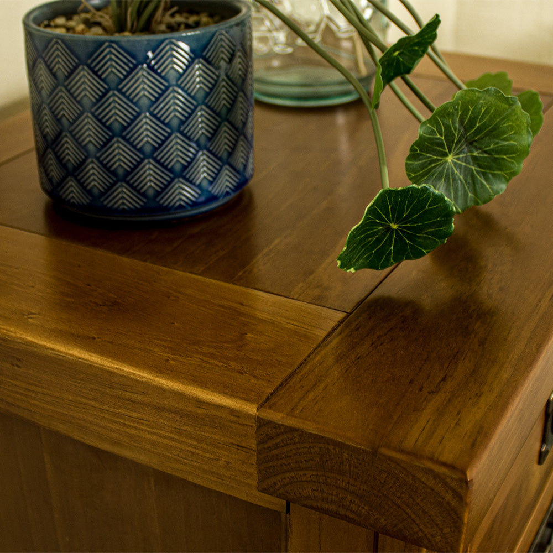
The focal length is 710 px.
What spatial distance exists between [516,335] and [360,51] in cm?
50

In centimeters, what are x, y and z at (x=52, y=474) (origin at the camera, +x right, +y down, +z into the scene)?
(-16, 15, 52)

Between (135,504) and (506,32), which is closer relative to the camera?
(135,504)

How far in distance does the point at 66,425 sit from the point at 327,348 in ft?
0.57

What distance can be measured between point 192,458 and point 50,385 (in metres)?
0.10

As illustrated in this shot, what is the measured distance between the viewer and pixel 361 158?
2.16 feet

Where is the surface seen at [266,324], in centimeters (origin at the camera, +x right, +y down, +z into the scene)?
(-1, 3, 43)

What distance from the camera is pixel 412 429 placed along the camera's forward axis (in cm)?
34

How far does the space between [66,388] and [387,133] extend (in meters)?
0.44

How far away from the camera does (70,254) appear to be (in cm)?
51

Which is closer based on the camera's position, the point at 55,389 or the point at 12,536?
the point at 55,389

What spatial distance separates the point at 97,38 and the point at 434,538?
37 centimetres

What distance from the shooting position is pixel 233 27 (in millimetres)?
517

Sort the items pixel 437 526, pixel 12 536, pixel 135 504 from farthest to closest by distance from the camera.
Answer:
pixel 12 536 → pixel 135 504 → pixel 437 526

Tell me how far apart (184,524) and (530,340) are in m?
0.26

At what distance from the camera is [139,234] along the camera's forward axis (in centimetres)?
54

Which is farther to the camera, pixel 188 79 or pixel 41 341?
pixel 188 79

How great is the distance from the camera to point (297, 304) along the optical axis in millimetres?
447

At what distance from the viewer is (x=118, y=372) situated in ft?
1.28

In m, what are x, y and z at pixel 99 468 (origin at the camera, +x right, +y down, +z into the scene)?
(-0.12, 0.13, 0.49)

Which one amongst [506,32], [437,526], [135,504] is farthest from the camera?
[506,32]

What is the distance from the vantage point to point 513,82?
86 cm

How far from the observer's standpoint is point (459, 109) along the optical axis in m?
0.44
